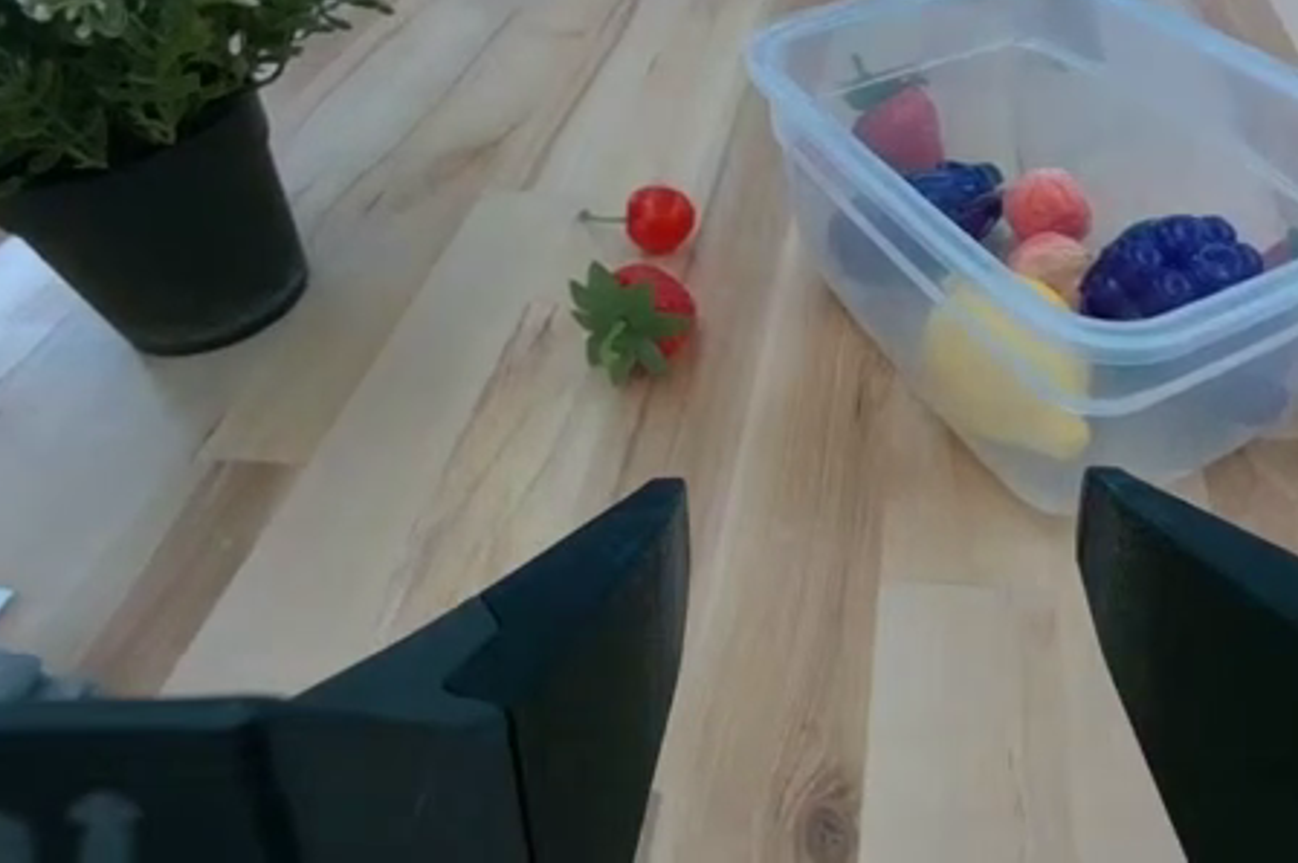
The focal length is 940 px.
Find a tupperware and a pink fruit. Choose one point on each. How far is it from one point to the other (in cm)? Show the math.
Tupperware: at (1082, 82), depth ≈ 31.6 cm
Pink fruit: at (1044, 198), depth ≈ 31.3 cm
Offset across the image ≈ 4.2 cm
Depth offset = 31.6 − 31.3 = 0.3 cm
Straight-line distance = √(offset across the image² + depth offset²) = √(4.2² + 0.3²) = 4.2 cm
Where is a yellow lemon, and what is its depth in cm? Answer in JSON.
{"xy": [977, 389], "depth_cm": 23.8}
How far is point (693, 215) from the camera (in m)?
0.35
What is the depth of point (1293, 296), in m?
0.19
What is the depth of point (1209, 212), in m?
0.28
